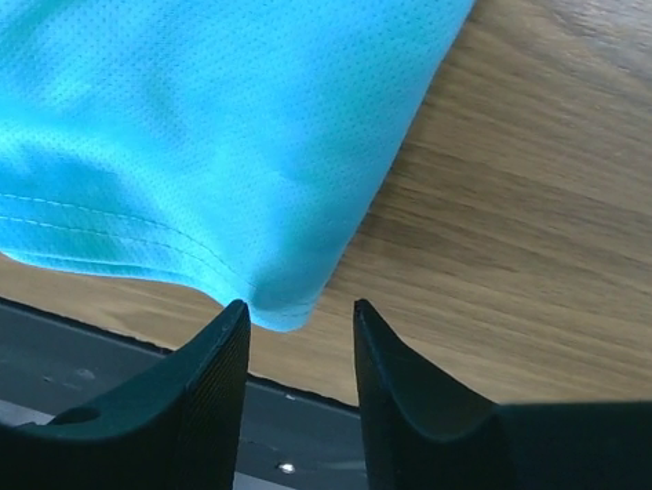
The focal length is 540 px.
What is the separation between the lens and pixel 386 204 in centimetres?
14.1

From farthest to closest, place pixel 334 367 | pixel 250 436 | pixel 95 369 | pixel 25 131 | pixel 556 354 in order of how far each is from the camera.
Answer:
pixel 250 436
pixel 95 369
pixel 334 367
pixel 556 354
pixel 25 131

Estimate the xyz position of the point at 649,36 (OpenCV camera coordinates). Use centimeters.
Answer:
(5.8, -3.7, 9.6)

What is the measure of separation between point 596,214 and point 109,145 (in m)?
0.118

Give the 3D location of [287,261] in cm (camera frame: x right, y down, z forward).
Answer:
(-1.0, 0.4, 14.4)

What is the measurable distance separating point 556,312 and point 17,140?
0.152 metres

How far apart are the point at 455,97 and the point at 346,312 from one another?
90 millimetres

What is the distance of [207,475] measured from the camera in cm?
9.5

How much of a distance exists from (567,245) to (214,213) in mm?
91

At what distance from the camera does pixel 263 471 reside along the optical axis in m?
0.326

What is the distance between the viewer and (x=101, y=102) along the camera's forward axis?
120 millimetres

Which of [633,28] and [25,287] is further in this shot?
[25,287]

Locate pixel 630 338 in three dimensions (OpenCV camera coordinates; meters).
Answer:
(0.091, 0.028, 0.161)

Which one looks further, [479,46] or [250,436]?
[250,436]

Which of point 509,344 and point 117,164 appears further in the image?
point 509,344

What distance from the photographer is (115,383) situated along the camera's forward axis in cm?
27.8

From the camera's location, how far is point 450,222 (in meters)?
0.141

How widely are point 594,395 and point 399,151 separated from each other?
124 millimetres

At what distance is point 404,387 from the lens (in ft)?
0.286

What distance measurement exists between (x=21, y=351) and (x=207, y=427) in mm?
225

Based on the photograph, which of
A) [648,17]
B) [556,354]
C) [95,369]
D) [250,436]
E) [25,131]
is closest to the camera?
[648,17]

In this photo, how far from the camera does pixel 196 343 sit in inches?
4.45

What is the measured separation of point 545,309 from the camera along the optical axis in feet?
0.523
